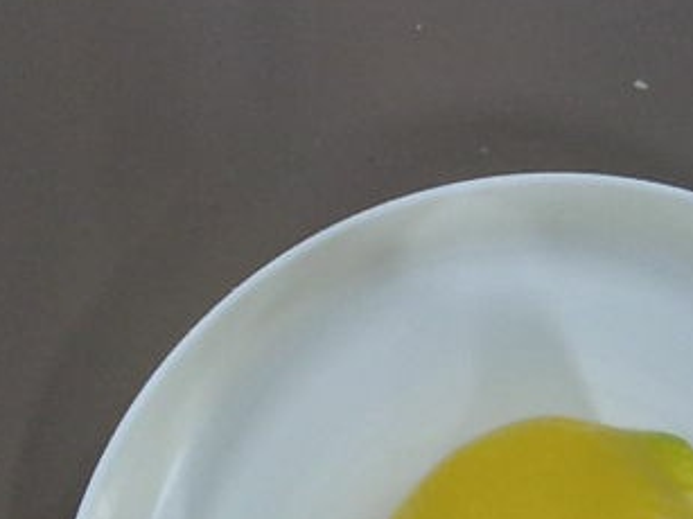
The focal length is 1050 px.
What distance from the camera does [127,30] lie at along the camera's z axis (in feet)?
0.68

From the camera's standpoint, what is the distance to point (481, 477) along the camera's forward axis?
0.17 metres

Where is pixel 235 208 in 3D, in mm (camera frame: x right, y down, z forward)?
(-22, -10, 208)

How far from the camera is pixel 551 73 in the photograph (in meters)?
0.21

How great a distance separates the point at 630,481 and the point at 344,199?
0.259 ft

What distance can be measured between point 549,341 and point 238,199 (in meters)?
0.07

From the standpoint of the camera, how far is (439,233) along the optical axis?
0.648 ft

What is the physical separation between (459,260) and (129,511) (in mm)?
77

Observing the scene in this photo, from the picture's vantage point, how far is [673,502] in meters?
0.16

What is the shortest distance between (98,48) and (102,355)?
6.0cm

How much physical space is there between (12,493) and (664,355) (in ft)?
0.43

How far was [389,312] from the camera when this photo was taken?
203mm

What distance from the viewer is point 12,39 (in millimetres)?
206

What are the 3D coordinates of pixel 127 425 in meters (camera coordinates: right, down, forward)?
(-0.039, 0.029, 0.187)

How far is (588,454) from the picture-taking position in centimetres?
17.0

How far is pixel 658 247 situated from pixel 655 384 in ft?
0.09

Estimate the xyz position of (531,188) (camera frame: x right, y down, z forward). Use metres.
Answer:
(0.034, -0.013, 0.193)

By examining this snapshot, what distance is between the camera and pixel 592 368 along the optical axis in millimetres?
206
